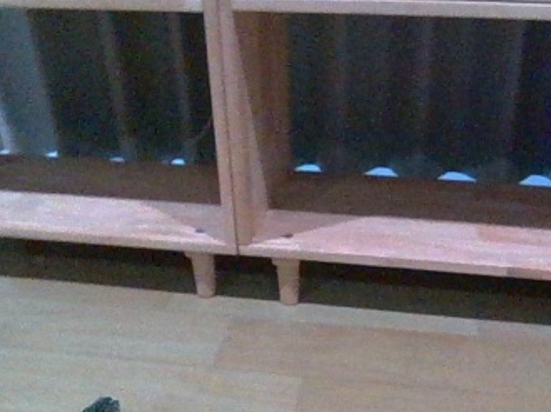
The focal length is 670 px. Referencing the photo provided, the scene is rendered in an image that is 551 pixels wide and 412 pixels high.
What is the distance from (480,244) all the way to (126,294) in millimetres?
571

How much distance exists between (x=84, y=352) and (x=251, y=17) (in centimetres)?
52.4

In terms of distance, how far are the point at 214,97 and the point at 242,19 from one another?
0.11 meters

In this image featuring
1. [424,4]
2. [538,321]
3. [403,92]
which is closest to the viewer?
[424,4]

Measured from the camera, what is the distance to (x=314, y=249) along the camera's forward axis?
40.24 inches

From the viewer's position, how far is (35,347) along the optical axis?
3.189ft

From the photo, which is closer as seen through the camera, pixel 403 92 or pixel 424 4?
pixel 424 4

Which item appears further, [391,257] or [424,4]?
[391,257]

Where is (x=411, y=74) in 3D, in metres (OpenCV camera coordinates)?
(0.244, -0.234, 1.197)

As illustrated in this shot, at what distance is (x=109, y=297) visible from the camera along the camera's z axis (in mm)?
1084

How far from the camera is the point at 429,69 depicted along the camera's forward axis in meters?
1.19

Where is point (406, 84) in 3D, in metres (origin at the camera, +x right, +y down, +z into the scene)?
(0.238, -0.218, 1.209)

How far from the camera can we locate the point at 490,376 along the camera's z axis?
2.819 feet

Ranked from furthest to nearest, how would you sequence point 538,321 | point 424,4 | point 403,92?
1. point 403,92
2. point 538,321
3. point 424,4

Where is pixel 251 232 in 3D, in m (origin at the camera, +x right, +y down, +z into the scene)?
(-0.036, 0.044, 1.054)

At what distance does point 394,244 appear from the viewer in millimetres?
1027

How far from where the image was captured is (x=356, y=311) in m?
1.01

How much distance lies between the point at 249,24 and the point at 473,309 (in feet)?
1.75

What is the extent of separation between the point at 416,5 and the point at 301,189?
467mm

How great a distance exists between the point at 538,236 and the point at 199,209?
0.56 m

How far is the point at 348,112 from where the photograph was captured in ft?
4.13

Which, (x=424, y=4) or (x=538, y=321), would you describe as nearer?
(x=424, y=4)

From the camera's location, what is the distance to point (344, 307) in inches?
40.12
